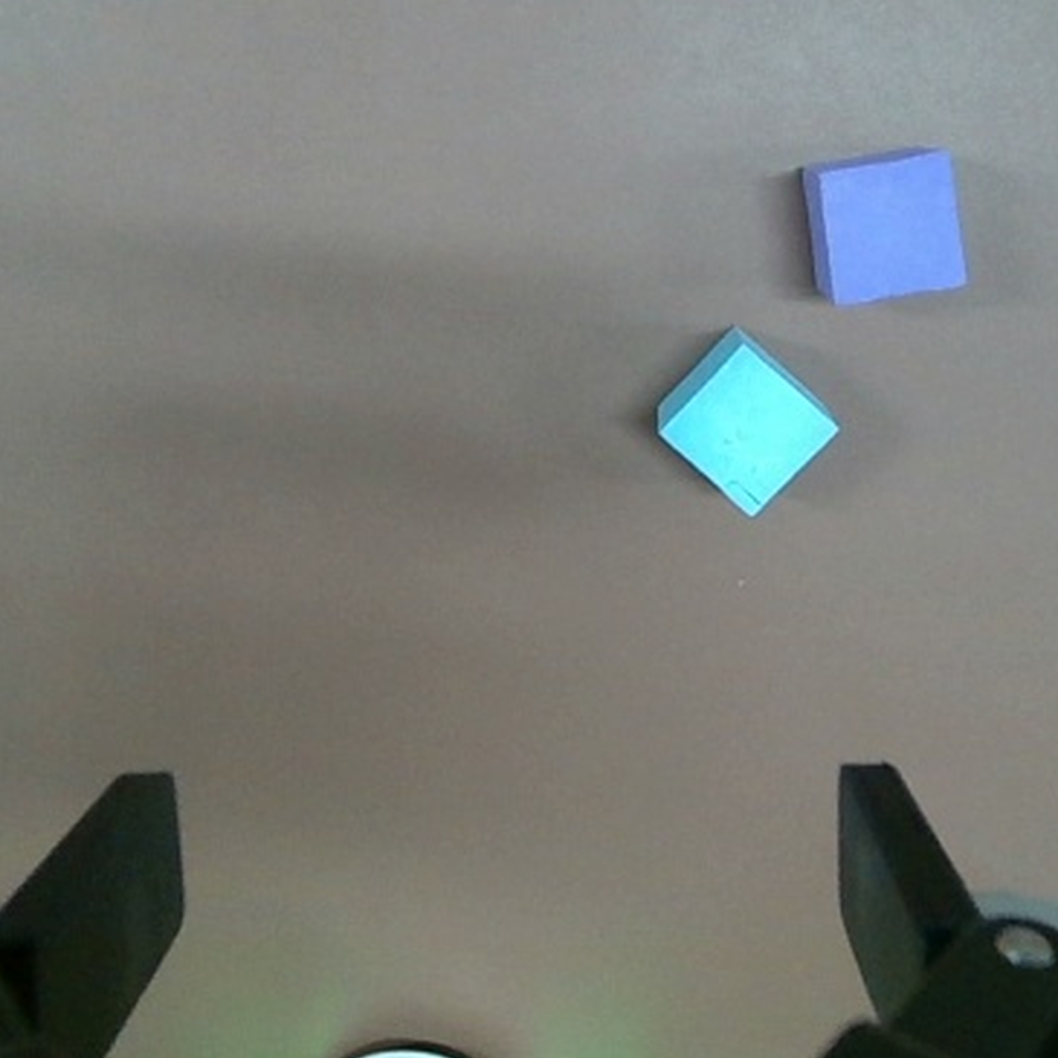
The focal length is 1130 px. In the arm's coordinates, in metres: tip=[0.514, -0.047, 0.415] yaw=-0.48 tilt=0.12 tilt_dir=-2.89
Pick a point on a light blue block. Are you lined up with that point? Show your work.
Light blue block: at (737, 418)
Going straight down, the gripper lands at: (629, 330)
Error right in the image ≈ 0.052 m
Error up in the image ≈ -0.034 m
Image right, in the arm's axes = (cos(yaw), sin(yaw)) = (cos(-0.48), sin(-0.48)) = (0.887, -0.462)
Image up, in the arm's axes = (-sin(yaw), cos(yaw)) = (0.462, 0.887)
Move = error right · image right + error up · image up = 0.052 · (0.887, -0.462) + (-0.034) · (0.462, 0.887) = (0.030, -0.054) m
Target = tip + move = (0.514, -0.047) + (0.030, -0.054) = (0.544, -0.101) m
Distance to move = √(0.030² + (-0.054)²) = 0.062 m
Lined up (within 0.02 m)? 0.062 ≥ 0.02, so no
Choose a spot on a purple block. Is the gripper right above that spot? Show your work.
Purple block: at (885, 210)
Going straight down, the gripper lands at: (629, 330)
Error right in the image ≈ 0.116 m
Error up in the image ≈ 0.063 m
Image right, in the arm's axes = (cos(yaw), sin(yaw)) = (cos(-0.48), sin(-0.48)) = (0.887, -0.462)
Image up, in the arm's axes = (-sin(yaw), cos(yaw)) = (0.462, 0.887)
Move = error right · image right + error up · image up = 0.116 · (0.887, -0.462) + 0.063 · (0.462, 0.887) = (0.132, 0.002) m
Target = tip + move = (0.514, -0.047) + (0.132, 0.002) = (0.646, -0.045) m
Distance to move = √(0.132² + 0.002²) = 0.132 m
Lined up (within 0.02 m)? 0.132 ≥ 0.02, so no
